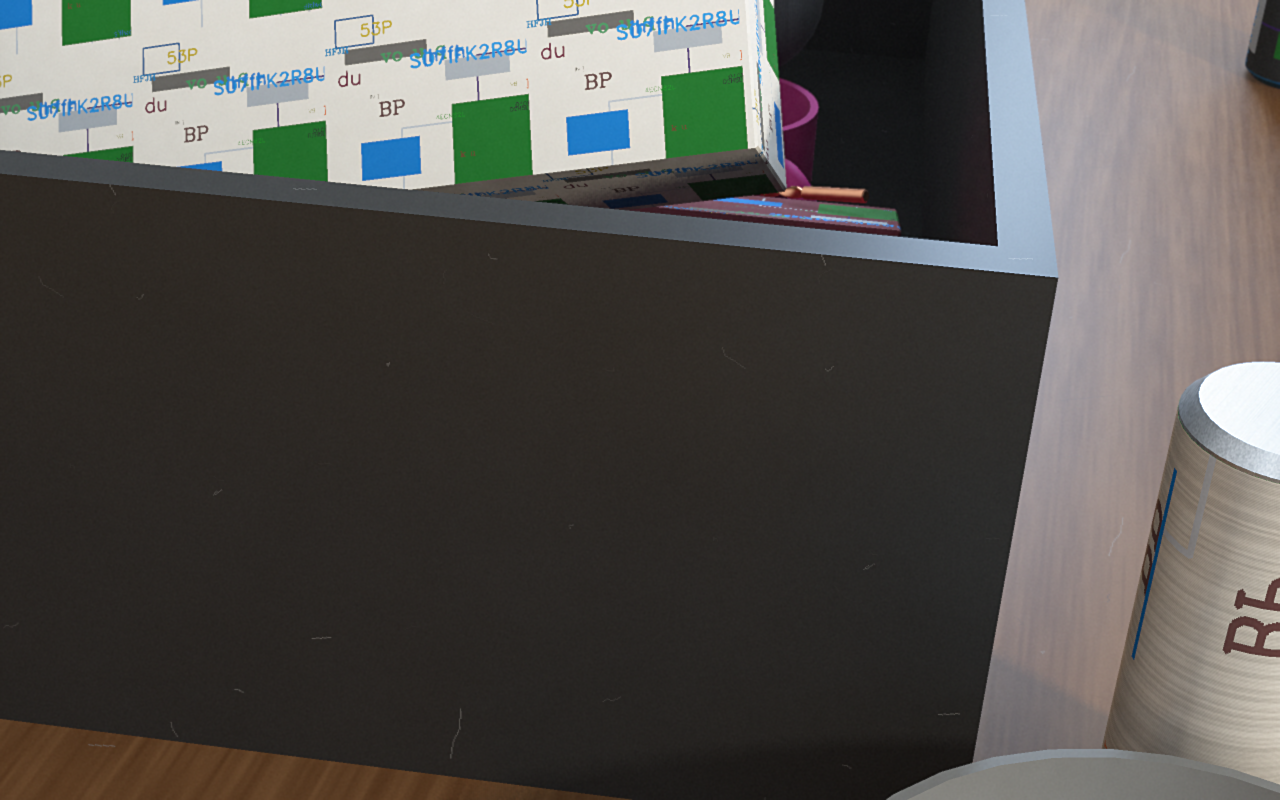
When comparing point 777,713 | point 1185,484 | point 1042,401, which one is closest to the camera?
point 1185,484

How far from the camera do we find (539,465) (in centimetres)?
45.5

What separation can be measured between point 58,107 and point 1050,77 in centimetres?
57.5

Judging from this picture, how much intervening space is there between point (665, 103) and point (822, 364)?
14.1 centimetres

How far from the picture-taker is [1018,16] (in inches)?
21.99

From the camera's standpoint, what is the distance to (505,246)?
42.5 cm

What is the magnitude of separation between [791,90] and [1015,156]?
292 mm

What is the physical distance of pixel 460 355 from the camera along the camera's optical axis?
0.442 meters

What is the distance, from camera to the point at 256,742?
51.5 centimetres

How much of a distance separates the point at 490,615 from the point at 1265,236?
492 millimetres

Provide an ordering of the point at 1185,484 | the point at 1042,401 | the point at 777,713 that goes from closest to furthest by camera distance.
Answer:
the point at 1185,484 → the point at 777,713 → the point at 1042,401

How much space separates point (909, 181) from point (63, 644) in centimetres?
48.3

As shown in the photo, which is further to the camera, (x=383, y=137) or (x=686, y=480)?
(x=383, y=137)

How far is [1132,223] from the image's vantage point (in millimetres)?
838

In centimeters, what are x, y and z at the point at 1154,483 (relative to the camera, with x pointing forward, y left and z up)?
(65.3, -18.1, -2.9)

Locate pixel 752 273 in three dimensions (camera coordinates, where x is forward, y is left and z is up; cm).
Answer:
(42.0, -2.5, 2.9)

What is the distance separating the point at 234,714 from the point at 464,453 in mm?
114

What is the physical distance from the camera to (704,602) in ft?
1.538

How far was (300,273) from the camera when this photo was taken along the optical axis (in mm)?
436

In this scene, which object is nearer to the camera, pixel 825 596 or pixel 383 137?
pixel 825 596

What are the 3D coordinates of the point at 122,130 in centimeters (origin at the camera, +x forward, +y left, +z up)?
(58.2, 16.2, 8.5)

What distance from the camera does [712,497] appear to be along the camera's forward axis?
0.452 m
